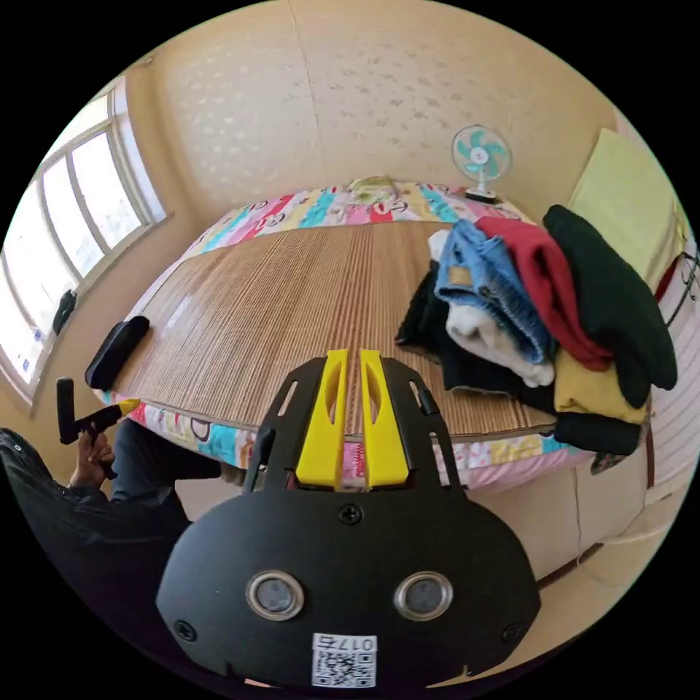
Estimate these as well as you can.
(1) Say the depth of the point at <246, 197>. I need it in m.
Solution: That's 1.340 m.
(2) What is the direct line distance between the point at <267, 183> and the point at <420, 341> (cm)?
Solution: ~182.5 cm
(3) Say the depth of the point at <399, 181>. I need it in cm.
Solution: Roughly 115.7 cm from the viewpoint.
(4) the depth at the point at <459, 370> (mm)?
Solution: Depth: 325 mm.
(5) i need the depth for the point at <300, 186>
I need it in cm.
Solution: 127.1 cm.
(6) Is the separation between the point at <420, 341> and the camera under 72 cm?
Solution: Yep.
